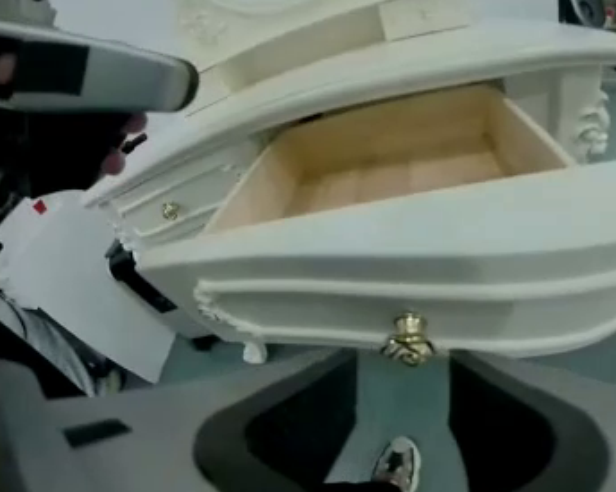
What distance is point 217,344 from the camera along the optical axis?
1.12 meters

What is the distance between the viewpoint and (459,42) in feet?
0.77

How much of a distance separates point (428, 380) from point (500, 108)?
2.304 feet

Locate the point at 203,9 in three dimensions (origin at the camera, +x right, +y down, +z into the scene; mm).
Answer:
(-312, -570, 559)

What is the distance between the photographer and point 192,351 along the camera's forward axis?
1.19 metres

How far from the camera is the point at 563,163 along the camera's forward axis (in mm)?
124

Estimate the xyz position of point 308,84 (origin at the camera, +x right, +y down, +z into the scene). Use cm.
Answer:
(-0.8, -18.6, 29.0)

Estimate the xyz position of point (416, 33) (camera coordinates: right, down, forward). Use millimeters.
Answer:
(177, -404, 387)

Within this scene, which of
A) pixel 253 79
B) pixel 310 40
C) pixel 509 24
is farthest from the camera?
pixel 253 79

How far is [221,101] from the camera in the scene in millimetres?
614

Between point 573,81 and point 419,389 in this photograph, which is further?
point 419,389

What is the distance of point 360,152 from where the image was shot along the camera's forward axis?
0.38 meters

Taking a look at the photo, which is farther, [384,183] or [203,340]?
[203,340]

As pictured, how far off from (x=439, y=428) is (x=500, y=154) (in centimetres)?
66.9

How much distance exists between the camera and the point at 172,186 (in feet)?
1.50

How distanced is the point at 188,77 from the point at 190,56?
744 millimetres

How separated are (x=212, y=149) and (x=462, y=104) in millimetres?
358

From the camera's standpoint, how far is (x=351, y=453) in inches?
25.45

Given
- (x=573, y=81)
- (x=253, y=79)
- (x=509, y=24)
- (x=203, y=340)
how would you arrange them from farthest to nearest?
(x=203, y=340)
(x=253, y=79)
(x=509, y=24)
(x=573, y=81)

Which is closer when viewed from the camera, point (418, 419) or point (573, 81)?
point (573, 81)

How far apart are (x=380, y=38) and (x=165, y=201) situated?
54.1cm

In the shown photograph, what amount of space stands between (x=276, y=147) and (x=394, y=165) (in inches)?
6.63

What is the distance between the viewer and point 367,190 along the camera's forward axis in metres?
0.34
